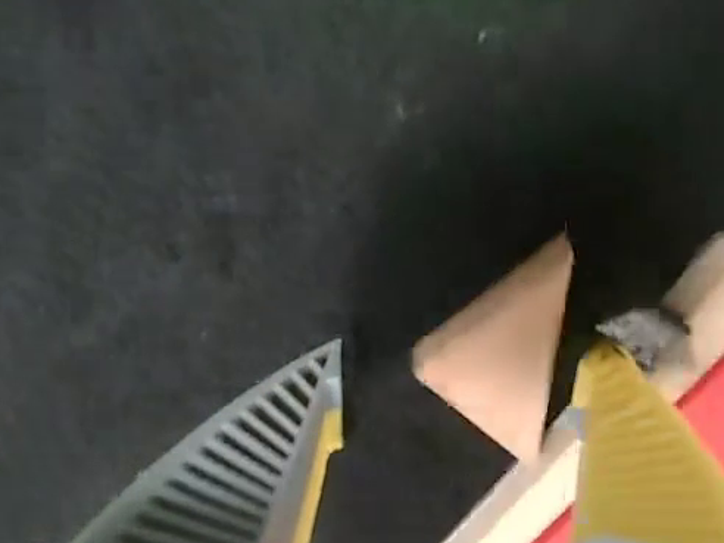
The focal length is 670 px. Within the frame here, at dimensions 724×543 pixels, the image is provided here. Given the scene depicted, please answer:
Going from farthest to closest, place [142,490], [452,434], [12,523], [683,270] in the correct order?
[12,523], [452,434], [683,270], [142,490]

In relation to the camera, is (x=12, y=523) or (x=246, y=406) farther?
(x=12, y=523)

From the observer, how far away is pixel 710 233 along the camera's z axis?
0.104 meters

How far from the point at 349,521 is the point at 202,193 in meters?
0.081

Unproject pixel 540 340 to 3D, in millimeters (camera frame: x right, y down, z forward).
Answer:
(29, 11, 109)

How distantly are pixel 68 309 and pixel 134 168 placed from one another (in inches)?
1.23

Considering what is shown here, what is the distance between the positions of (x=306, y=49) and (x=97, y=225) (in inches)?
1.77

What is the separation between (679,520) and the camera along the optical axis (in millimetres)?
80

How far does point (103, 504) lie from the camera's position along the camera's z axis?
5.80 inches

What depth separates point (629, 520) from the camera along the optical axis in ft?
0.264

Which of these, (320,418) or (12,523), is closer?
(320,418)

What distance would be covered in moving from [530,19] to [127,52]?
55 millimetres

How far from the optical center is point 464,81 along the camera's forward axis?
0.304 ft

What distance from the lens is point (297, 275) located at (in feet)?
0.366

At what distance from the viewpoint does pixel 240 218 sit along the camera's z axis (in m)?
0.107

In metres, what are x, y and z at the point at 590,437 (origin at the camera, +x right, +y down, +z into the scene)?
(0.033, 0.024, 0.096)

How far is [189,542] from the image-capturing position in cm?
8.1
